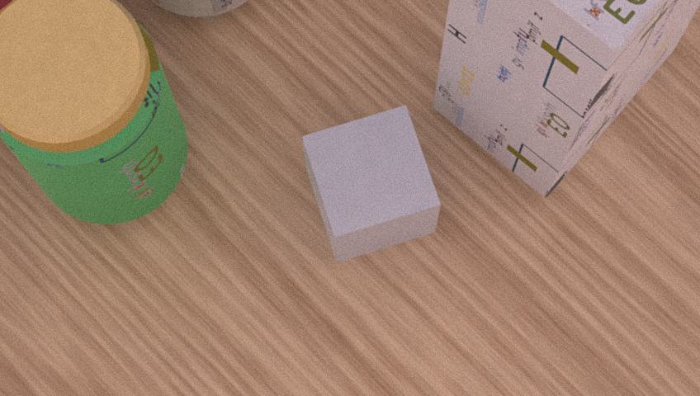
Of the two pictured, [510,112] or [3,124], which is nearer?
[3,124]

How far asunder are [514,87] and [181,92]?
0.168 meters

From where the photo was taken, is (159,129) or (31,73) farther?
(159,129)

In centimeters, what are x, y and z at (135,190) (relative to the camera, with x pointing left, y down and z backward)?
(8.8, -0.3, -56.2)

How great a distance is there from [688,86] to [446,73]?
0.404ft

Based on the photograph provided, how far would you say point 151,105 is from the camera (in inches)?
20.30

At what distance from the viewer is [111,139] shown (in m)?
0.509

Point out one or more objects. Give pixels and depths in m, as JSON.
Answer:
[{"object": "jar", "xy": [89, 108], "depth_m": 0.495}]

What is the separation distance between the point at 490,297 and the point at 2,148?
22.7 centimetres

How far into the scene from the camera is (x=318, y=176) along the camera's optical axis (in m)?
0.558

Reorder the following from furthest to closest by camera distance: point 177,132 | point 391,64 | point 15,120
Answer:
point 391,64 → point 177,132 → point 15,120

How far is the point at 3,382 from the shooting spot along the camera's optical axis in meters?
0.581

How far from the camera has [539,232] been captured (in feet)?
1.960

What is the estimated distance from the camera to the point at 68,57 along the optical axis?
0.501 meters

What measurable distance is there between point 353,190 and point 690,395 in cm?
16.8

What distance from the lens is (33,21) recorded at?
50.5 cm

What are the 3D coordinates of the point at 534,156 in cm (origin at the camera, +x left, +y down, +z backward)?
(-7.7, -1.7, -56.8)

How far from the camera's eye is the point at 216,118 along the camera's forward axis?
61.3 centimetres
